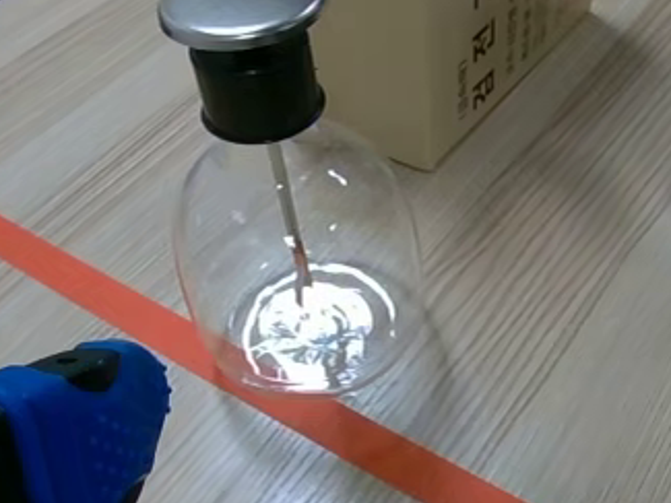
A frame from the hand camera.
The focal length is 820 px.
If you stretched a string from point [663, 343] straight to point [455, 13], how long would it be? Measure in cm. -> Best guess: 17.1 centimetres.
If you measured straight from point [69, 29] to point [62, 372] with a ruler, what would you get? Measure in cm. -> approx 49.8 centimetres
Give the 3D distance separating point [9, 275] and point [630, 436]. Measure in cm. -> 29.3 centimetres or so.
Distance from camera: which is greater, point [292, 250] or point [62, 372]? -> Point [292, 250] is further away.
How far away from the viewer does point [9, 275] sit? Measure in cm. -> Close to 40.3 centimetres.
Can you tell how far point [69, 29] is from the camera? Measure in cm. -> 54.9 centimetres, roughly.
